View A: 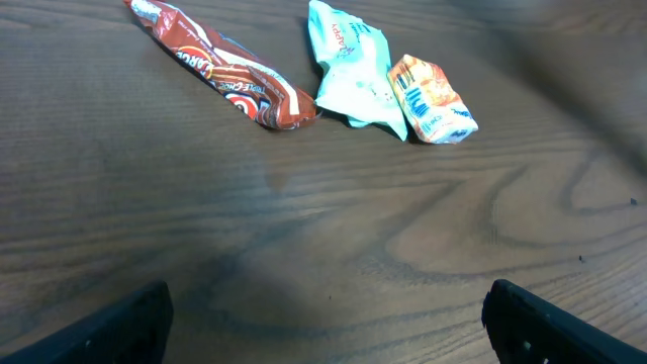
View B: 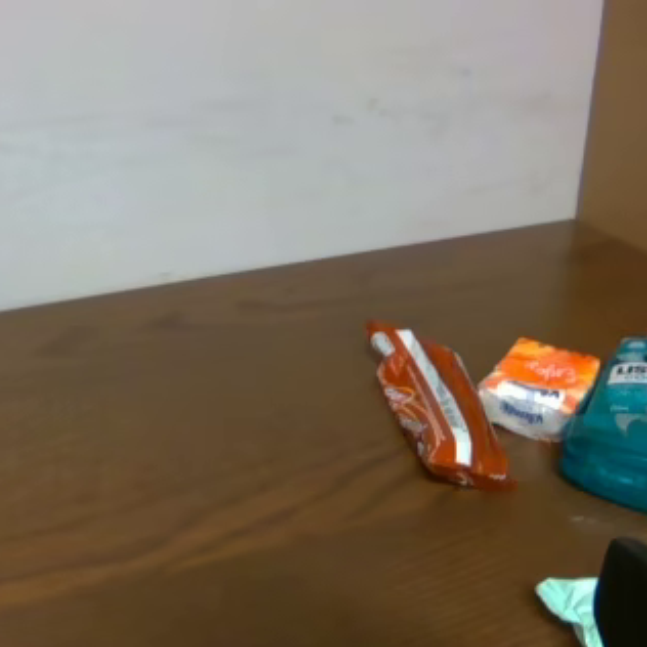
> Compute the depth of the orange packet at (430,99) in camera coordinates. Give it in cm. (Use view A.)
Approx. 25.4 cm.
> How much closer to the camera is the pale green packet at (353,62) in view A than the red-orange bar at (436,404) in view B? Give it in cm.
13.7 cm.
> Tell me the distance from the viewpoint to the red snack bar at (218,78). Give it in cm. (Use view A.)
Approx. 22.7 cm.
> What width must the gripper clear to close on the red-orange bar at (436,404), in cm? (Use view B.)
Approx. 5.0 cm.
